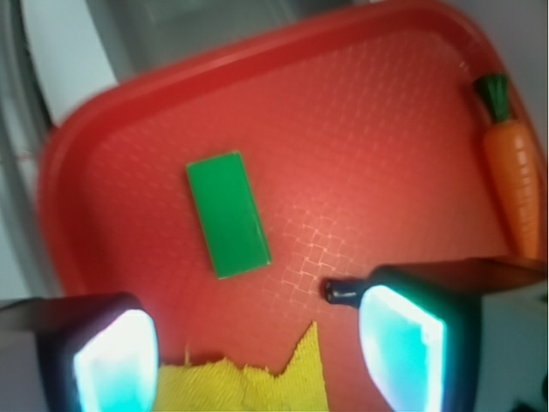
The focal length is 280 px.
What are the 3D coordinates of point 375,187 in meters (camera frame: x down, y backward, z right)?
(-0.013, -0.165, 0.067)

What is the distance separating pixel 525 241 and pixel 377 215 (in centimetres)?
10.1

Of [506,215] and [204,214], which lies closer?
[204,214]

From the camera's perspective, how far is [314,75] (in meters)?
0.169

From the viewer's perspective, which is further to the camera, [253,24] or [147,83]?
[253,24]

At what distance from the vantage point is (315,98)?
0.168m

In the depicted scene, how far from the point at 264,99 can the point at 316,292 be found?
11.4 centimetres

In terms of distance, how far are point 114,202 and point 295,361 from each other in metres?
0.129

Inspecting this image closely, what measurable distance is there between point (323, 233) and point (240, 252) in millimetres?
50

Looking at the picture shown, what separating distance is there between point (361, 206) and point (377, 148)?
37mm

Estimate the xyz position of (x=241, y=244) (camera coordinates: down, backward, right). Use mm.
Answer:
(17, -141, -10)

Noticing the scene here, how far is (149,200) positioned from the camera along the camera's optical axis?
0.152 metres

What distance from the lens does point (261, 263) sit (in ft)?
0.460

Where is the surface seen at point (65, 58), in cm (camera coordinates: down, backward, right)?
(-9.0, -15.7, -11.7)

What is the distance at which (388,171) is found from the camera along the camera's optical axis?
16.7 centimetres

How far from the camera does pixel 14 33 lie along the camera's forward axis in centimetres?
15.5

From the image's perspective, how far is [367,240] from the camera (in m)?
0.161

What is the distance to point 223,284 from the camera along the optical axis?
151mm

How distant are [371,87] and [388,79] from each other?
0.013 meters

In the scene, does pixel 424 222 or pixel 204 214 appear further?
pixel 424 222

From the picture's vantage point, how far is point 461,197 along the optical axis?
0.170 m
